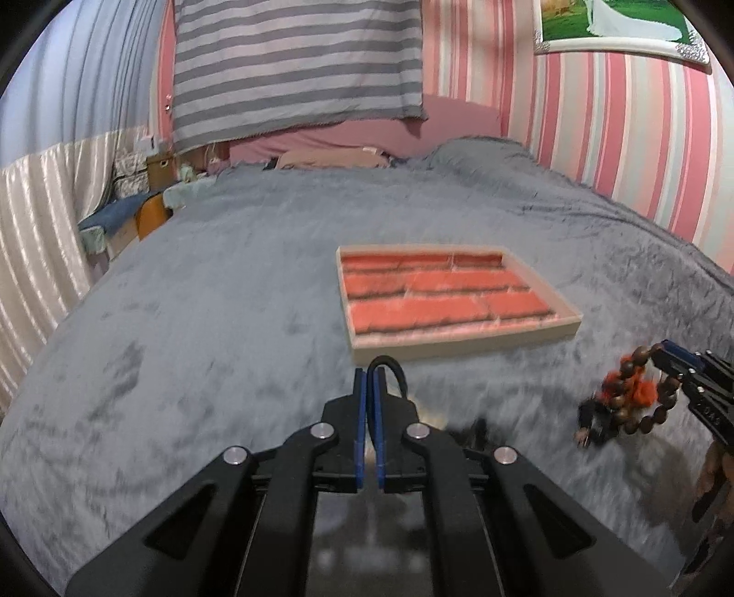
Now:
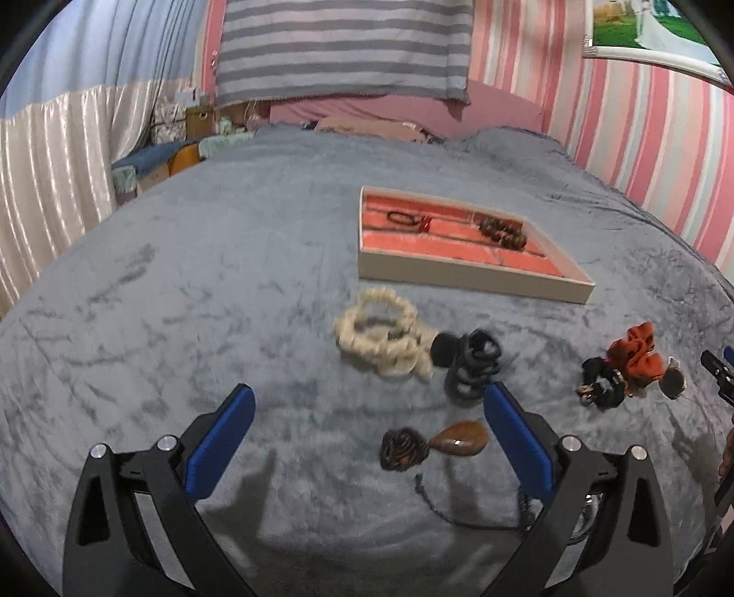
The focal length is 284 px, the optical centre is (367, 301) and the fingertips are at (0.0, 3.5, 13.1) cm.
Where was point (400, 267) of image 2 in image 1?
[394, 352]
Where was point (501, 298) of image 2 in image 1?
[495, 357]
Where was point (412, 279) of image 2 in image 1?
[407, 358]
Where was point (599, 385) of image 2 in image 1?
[594, 429]
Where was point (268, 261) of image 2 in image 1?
[260, 356]
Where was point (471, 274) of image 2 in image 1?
[463, 344]
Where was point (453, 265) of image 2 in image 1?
[446, 340]
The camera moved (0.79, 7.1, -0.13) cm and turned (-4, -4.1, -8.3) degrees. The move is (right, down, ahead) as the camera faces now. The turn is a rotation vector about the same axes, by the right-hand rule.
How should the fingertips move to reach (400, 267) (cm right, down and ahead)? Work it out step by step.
Match in image 1: (394, 352)
Lens distortion: small
With the camera's turn undone = (394, 352) rotated by (4, 4.1, 8.3) degrees = (408, 337)
Disparity in y = 337 - 267 = 70 px
Pixels from centre = 337 - 301 = 36 px
Depth = (focal length * move down - pixels from centre * move ahead) / disparity = (284 * 7.1 - 36 * (-0.13)) / 70 = (2016.4 - (-4.68)) / 70 = 2021.08 / 70 = 28.9 cm
Right of the camera = (x - centre x) * depth / focal length = (400 - 367) * 28.9 / 284 = 3.4 cm
Down from the camera = (y - centre y) * depth / focal length = (267 - 301) * 28.9 / 284 = -3.5 cm
Offset = (right, down, depth) - fingertips = (3.4, -3.5, 28.9) - (0.0, 3.5, 13.1) = (3.4, -7.0, 15.8) cm
If I closed now, would that point be between the fingertips? no
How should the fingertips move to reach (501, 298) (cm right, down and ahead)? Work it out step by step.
Match in image 1: (495, 357)
Lens distortion: too large to triangulate
Depth: about 29.8 cm
Right of the camera: about 15.3 cm
Down from the camera: about -0.3 cm
Offset = (right, down, depth) - fingertips = (15.3, -0.3, 29.8) - (0.0, 3.5, 13.1) = (15.3, -3.8, 16.7) cm
If I closed now, would that point be between the fingertips? no
